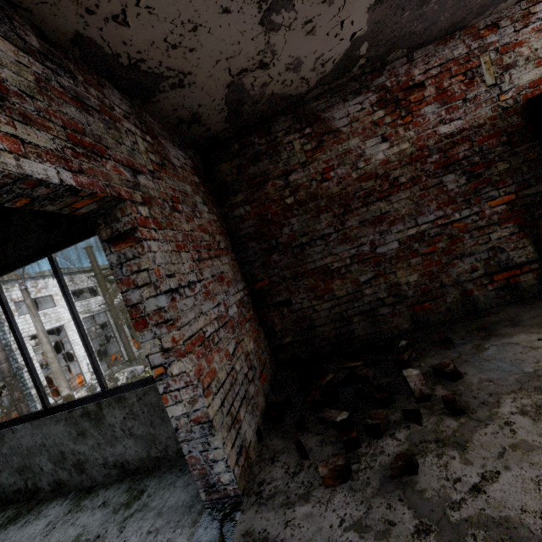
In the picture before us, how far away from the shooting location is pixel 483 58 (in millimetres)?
3088

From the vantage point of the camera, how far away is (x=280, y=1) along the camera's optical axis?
6.33ft

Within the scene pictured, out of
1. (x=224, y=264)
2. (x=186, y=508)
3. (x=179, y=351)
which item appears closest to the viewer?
(x=179, y=351)

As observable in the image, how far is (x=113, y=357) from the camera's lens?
29.9m

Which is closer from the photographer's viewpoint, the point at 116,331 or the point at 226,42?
the point at 226,42

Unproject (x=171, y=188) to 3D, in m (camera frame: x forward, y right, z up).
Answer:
(2.49, -0.92, 0.76)

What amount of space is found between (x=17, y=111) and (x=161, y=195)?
106 centimetres

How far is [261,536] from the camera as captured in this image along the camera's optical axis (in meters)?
1.59

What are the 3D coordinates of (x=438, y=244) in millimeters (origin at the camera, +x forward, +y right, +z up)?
(3363, 2076, 331)

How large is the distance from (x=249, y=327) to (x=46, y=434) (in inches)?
90.3

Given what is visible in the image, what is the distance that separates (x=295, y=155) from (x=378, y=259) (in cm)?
171

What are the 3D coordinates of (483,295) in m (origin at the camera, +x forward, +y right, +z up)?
(3.35, 2.62, -0.30)

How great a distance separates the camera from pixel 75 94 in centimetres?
165

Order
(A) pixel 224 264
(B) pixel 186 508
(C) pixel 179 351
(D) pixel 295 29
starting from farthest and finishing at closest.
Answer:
(A) pixel 224 264
(D) pixel 295 29
(B) pixel 186 508
(C) pixel 179 351

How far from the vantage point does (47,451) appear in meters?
2.75

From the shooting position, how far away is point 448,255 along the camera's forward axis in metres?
3.36

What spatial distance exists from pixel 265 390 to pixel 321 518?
1.50 metres

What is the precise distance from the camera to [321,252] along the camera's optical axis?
141 inches

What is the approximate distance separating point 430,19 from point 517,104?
55.7 inches

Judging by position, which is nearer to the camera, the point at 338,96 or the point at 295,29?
the point at 295,29

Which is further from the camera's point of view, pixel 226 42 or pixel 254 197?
pixel 254 197

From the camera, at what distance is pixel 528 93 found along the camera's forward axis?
3057mm

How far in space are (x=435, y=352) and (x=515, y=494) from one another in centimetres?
158
